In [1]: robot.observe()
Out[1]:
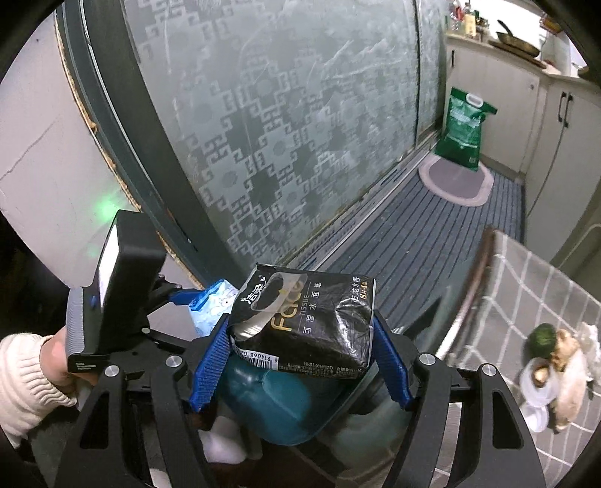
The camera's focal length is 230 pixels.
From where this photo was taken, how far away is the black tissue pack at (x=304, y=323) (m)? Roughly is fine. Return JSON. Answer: {"answer_m": 0.10}
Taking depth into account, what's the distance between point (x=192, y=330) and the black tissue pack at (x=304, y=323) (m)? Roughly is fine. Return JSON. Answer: {"answer_m": 0.36}
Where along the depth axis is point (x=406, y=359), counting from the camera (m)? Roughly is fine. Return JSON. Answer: {"answer_m": 0.08}
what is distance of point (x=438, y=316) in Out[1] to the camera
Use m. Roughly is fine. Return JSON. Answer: {"answer_m": 0.20}
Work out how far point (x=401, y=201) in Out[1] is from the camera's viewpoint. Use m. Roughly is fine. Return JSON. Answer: {"answer_m": 0.85}
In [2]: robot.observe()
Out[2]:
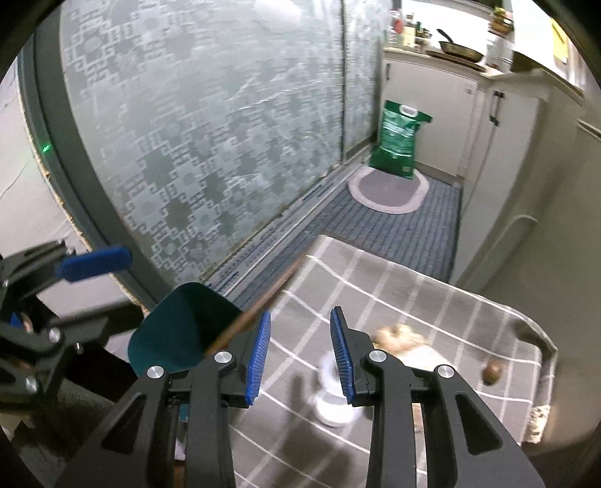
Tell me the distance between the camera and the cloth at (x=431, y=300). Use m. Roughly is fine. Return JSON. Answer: {"answer_m": 0.18}
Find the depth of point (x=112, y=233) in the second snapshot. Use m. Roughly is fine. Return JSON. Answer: {"answer_m": 0.32}
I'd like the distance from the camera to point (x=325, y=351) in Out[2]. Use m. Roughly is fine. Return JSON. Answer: {"answer_m": 0.17}
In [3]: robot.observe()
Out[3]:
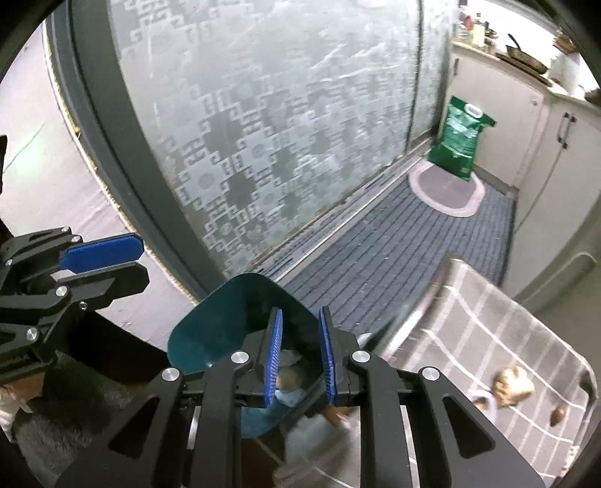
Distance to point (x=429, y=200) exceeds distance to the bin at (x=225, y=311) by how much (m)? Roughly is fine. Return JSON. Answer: {"answer_m": 0.46}
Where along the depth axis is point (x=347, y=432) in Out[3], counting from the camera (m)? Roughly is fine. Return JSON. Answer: {"answer_m": 0.10}
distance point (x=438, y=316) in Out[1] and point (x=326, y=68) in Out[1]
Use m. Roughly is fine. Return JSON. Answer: {"answer_m": 0.46}
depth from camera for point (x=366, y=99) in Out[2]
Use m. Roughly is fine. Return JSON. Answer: {"answer_m": 1.04}
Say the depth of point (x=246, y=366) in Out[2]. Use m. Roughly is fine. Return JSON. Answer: {"answer_m": 0.08}
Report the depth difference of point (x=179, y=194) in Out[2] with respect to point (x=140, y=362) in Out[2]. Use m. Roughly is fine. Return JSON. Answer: {"answer_m": 0.11}
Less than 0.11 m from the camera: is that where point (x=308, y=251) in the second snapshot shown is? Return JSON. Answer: {"answer": false}
